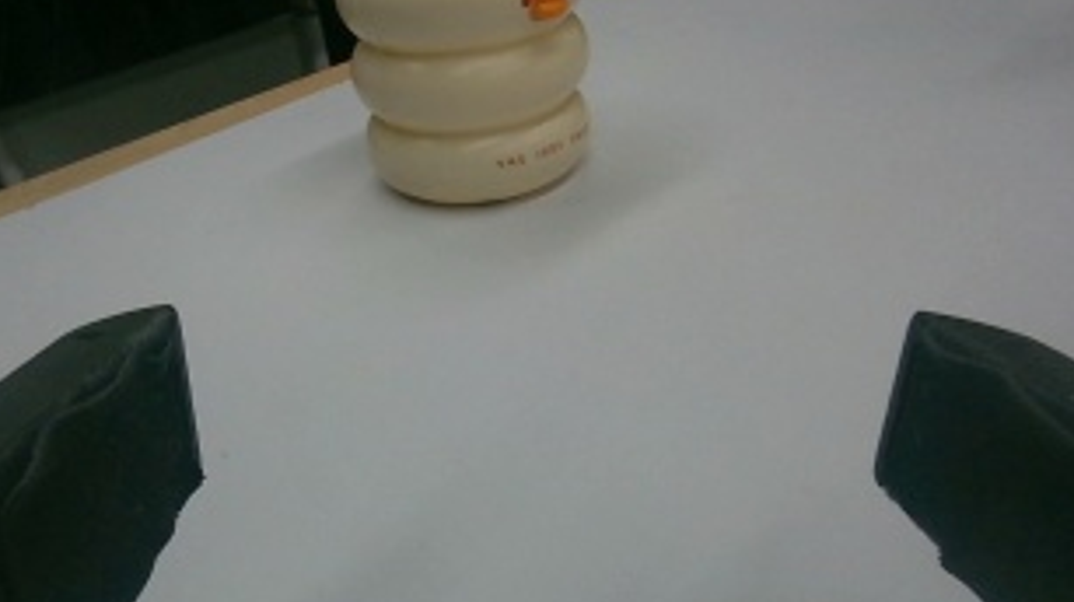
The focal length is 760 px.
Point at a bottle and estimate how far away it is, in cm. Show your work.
Position in the image: (470, 54)
Edge pixels: (355, 78), (578, 78)
Apparent size = 578 − 355 = 223 px
Actual size ≈ 9.2 cm
Depth = focal length × actual size ÷ apparent size = 760 × 9.2 ÷ 223 = 31.4 cm
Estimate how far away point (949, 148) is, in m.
0.334
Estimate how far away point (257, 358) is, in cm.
26.1
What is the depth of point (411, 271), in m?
0.296
